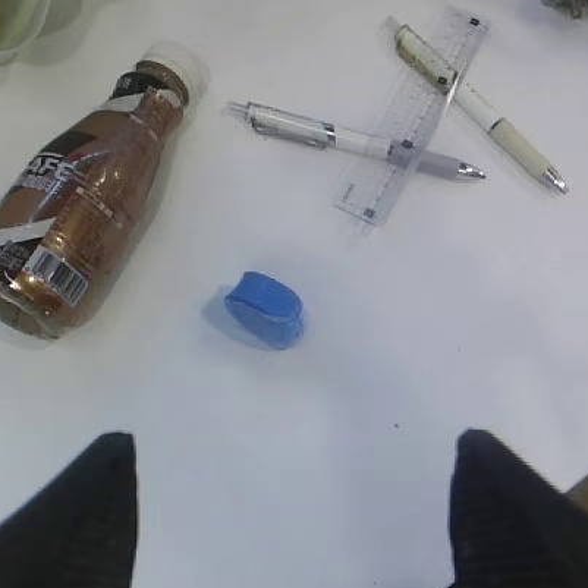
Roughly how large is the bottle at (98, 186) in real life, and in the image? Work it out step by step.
True size ~ 16.8 cm
Edge pixels: (1, 318), (194, 59)
Size in the image = sqrt((194 - 1)**2 + (318 - 59)**2) = 323 px
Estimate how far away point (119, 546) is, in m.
0.108
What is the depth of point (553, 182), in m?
0.403
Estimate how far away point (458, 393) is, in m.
0.360
